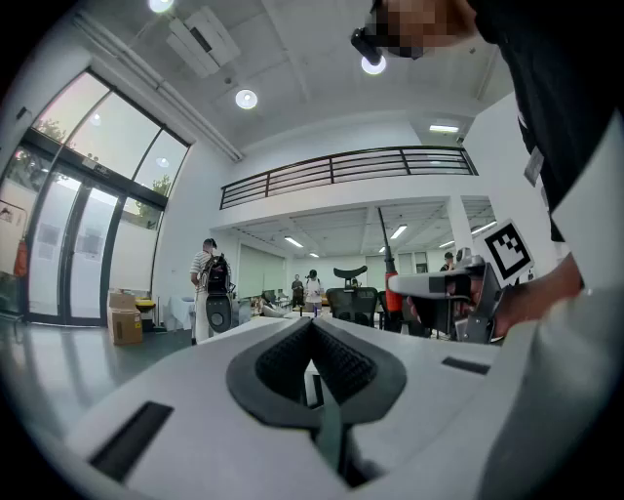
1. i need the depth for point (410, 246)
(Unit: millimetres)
The camera is 5534mm from point (410, 246).
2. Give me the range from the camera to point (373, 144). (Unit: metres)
It's roughly 2.822m from the lens.
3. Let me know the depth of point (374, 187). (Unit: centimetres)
About 234.9cm.
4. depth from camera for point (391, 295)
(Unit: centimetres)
It's roughly 20.0cm from the lens.
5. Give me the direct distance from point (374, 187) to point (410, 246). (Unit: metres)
It's about 4.581m.
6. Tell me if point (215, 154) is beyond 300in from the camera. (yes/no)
no
